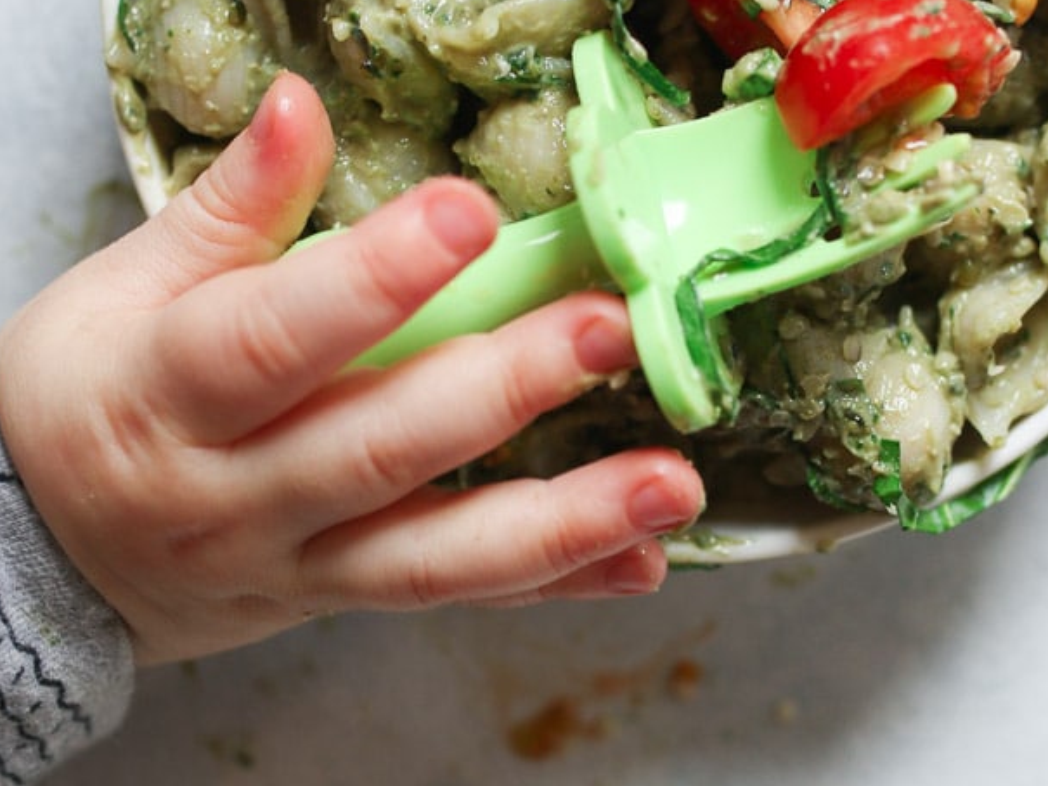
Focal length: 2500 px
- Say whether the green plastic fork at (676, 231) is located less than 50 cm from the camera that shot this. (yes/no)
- yes
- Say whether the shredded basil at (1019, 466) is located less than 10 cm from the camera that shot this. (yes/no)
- no
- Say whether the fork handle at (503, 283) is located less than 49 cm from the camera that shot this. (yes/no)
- yes
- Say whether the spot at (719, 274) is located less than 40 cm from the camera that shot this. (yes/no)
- yes
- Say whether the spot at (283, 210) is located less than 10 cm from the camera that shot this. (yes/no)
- no
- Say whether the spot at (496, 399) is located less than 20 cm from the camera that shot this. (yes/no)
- no
